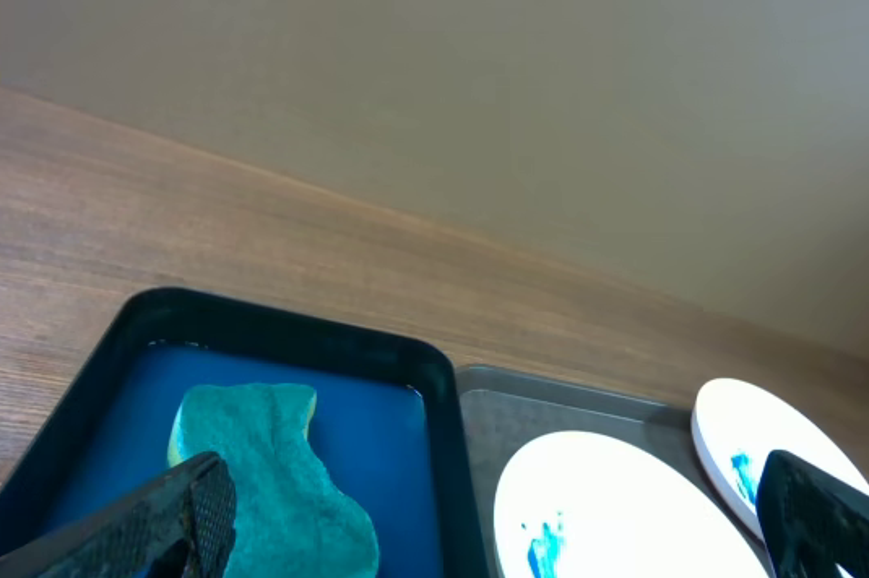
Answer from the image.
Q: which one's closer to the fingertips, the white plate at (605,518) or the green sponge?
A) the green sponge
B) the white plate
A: A)
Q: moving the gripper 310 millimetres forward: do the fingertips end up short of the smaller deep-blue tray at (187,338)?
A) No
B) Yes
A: A)
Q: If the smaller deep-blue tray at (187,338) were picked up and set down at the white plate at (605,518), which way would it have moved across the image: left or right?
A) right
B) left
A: A)
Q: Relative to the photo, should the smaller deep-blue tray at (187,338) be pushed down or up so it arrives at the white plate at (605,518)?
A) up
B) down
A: B)
